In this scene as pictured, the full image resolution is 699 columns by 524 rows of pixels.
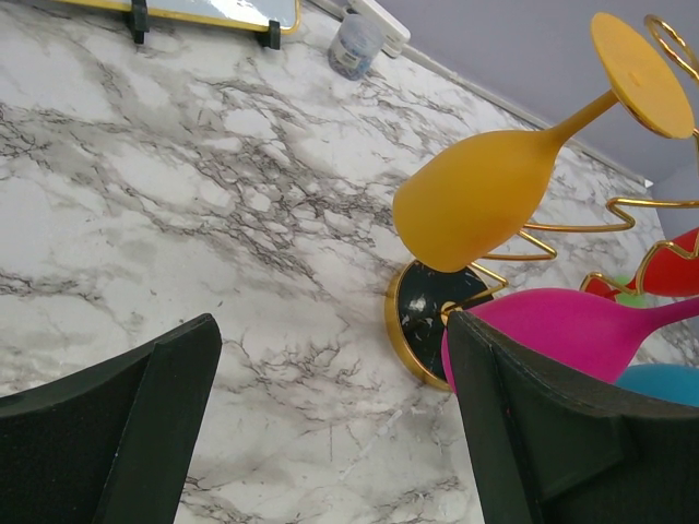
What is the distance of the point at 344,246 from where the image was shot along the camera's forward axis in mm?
464

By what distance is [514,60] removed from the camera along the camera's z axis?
2.309 feet

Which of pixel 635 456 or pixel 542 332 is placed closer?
pixel 635 456

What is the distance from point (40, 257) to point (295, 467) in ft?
0.856

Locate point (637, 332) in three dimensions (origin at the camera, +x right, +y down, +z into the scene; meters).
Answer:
(0.145, 0.033, 0.216)

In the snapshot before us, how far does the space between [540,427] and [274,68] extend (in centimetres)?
53.2

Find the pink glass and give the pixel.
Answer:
(568, 333)

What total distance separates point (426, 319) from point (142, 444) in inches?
15.07

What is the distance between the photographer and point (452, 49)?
69.2 centimetres

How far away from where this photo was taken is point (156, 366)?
9.9 cm

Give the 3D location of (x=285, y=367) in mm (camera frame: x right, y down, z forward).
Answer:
(-61, 89, 383)

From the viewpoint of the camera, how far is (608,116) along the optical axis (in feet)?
2.598

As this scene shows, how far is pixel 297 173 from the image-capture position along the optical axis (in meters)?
0.473

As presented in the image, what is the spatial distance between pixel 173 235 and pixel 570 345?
1.061 feet

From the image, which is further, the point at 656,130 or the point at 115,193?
the point at 115,193

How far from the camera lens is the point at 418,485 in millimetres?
401

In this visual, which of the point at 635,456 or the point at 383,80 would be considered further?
the point at 383,80

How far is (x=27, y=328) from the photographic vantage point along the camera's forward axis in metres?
0.304
